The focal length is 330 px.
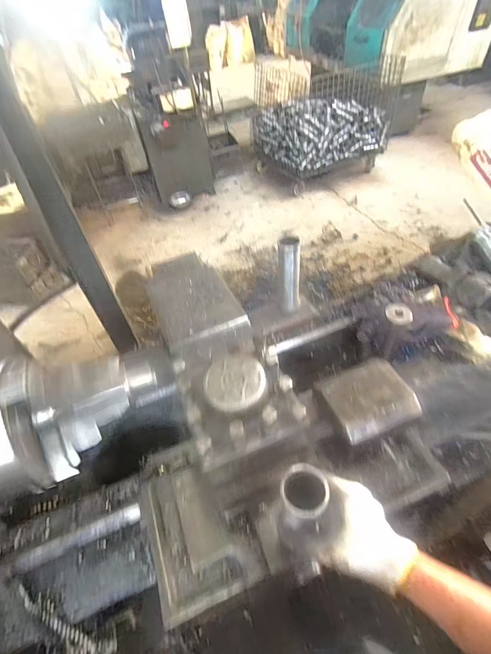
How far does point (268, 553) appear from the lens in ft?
1.559

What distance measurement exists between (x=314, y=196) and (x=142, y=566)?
265.7 centimetres

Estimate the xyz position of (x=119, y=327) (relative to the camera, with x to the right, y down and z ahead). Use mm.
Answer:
(-413, 1, 1084)

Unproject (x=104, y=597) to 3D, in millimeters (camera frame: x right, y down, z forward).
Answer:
(-233, 448, 548)

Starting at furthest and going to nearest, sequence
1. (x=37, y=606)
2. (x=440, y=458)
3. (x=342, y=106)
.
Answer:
(x=342, y=106) → (x=440, y=458) → (x=37, y=606)

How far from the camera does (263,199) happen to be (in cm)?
275.1

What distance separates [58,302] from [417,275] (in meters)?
2.166

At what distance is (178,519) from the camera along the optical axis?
0.530 metres

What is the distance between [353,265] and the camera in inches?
84.14

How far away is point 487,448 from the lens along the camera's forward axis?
851mm

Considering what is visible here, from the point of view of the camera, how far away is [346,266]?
7.014 ft

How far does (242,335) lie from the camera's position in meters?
0.728

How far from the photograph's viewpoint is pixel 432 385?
68.4cm

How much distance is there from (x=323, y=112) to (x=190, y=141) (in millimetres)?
1007

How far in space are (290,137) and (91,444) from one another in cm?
264.2

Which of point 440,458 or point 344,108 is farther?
point 344,108

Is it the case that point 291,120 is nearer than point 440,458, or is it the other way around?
point 440,458

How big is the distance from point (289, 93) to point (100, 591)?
2800 mm

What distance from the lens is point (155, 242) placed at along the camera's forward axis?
8.185 ft

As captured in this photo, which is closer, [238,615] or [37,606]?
[37,606]

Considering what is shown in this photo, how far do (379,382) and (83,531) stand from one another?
21.53 inches

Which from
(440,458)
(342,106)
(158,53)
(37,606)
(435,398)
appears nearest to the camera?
(37,606)

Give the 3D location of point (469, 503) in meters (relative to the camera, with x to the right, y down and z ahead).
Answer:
(0.822, 0.647, 1.215)
